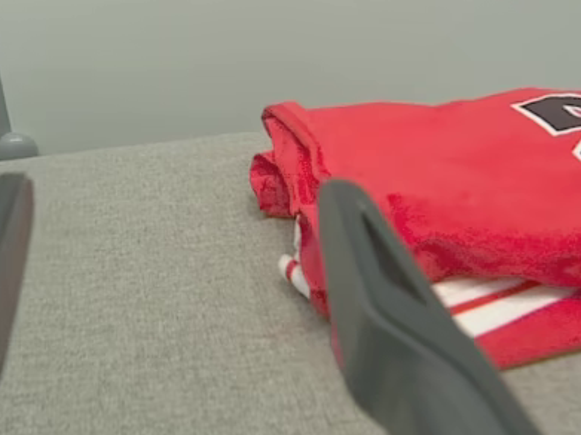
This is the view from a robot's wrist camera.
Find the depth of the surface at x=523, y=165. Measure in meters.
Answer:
The depth is 0.313 meters.
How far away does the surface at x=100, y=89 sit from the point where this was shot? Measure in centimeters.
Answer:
It's about 65.9 centimeters away.
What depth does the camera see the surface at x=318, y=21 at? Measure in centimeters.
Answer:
About 66.5 centimeters from the camera.
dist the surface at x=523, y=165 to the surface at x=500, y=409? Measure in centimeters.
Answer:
The distance is about 25.2 centimeters.
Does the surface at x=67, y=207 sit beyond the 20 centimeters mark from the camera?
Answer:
yep
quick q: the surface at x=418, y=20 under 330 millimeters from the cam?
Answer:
nope
